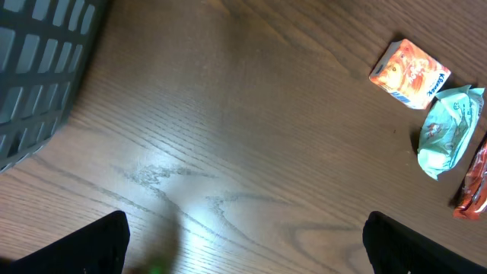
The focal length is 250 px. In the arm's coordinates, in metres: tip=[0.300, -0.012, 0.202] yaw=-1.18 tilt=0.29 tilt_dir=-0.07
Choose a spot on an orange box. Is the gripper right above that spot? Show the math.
Orange box: pixel (409, 74)
Spot straight below the gripper: (221, 132)
Offset right in the picture ≈ 0.212 m
Offset up in the picture ≈ 0.069 m
Picture right, in the arm's axes = (cos(yaw), sin(yaw)) = (cos(-1.18), sin(-1.18)) = (0.381, -0.925)
Picture up, in the arm's axes = (-sin(yaw), cos(yaw)) = (0.925, 0.381)
Move = offset right × picture right + offset up × picture up = 0.212 × (0.381, -0.925) + 0.069 × (0.925, 0.381) = (0.145, -0.170) m
Target = tip + move = (0.300, -0.012) + (0.145, -0.170) = (0.445, -0.182) m
Length of the move = √(0.145² + (-0.170)²) = 0.223 m
Lined up (within 0.02 m)? 0.223 ≥ 0.02, so no
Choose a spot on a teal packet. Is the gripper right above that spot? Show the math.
Teal packet: pixel (452, 119)
Spot straight below the gripper: (221, 132)
Offset right in the picture ≈ 0.285 m
Offset up in the picture ≈ 0.018 m
Picture right, in the arm's axes = (cos(yaw), sin(yaw)) = (cos(-1.18), sin(-1.18)) = (0.381, -0.925)
Picture up, in the arm's axes = (-sin(yaw), cos(yaw)) = (0.925, 0.381)
Move = offset right × picture right + offset up × picture up = 0.285 × (0.381, -0.925) + 0.018 × (0.925, 0.381) = (0.125, -0.257) m
Target = tip + move = (0.300, -0.012) + (0.125, -0.257) = (0.425, -0.269) m
Length of the move = √(0.125² + (-0.257)²) = 0.286 m
Lined up (within 0.02 m)? 0.286 ≥ 0.02, so no
